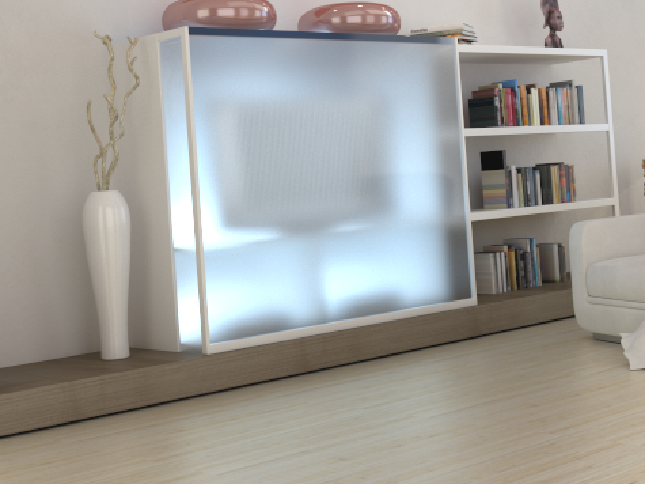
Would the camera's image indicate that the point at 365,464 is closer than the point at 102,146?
Yes

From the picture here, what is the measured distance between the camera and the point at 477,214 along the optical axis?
6.58 metres

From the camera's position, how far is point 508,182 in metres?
6.85

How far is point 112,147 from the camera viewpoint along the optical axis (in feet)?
18.6

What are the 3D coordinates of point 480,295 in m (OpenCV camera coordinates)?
(0.88, 0.30, 6.72)

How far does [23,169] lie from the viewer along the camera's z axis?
5405 millimetres

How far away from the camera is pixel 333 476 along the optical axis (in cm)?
355

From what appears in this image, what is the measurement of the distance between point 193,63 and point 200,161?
0.42 m

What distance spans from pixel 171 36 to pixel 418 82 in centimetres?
139

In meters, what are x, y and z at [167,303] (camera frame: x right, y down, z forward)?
(-0.67, 0.27, 5.40)

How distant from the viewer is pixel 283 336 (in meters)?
5.45

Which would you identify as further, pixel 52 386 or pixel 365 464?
pixel 52 386

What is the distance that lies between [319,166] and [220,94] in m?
0.62

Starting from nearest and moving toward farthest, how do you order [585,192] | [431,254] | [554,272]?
[431,254], [554,272], [585,192]

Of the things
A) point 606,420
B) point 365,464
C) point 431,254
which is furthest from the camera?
point 431,254

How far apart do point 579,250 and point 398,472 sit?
8.45 ft

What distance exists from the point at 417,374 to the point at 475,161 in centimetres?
233

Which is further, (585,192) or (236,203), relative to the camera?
(585,192)

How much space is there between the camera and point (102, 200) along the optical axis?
5230mm

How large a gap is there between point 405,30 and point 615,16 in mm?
2046

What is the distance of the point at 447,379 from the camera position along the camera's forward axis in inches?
198

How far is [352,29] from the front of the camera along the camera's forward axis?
19.4ft

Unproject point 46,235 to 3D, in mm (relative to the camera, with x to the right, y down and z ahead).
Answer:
(-1218, -33, 5475)
